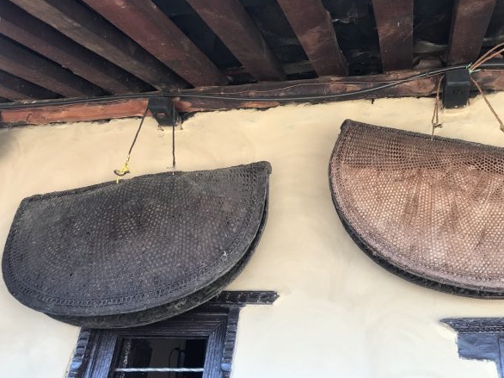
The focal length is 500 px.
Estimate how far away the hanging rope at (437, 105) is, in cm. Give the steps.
Opposite edges: (438, 77), (437, 130)
True span ≈ 18.3 cm
Span in pixels = √((438 - 437)² + (130 - 77)²) = 53 px
Depth = focal length × true span / span in pixels = 500 × 18.3 / 53 = 172.6 cm
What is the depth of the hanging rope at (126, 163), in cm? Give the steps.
Opposite edges: (148, 108), (115, 176)
True span ≈ 28.1 cm
Span in pixels = √((148 - 115)² + (176 - 108)²) = 76 px
Depth = focal length × true span / span in pixels = 500 × 28.1 / 76 = 184.9 cm
